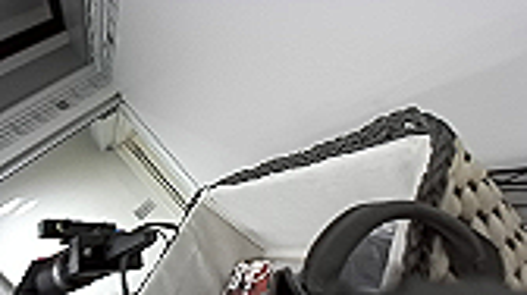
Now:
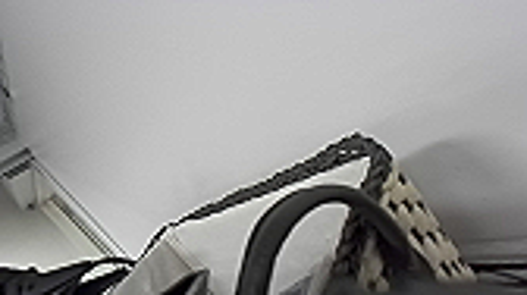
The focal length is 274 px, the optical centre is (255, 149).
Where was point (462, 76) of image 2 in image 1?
out of view
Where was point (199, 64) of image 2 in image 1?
out of view
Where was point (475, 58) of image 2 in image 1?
out of view
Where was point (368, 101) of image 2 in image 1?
[504, 20]
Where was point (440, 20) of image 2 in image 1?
out of view
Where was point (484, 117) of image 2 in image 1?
out of view
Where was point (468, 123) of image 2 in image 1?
out of view
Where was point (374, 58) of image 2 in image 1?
out of view
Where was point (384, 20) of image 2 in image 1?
out of view
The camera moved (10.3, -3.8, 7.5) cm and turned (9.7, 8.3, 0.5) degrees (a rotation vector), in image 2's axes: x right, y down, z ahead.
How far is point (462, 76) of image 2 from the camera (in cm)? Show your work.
In image 1: out of view, so can't triangulate
Depth ≈ 20.0 cm
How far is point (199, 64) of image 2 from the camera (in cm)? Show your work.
In image 1: out of view, so can't triangulate
Depth ≈ 34.8 cm
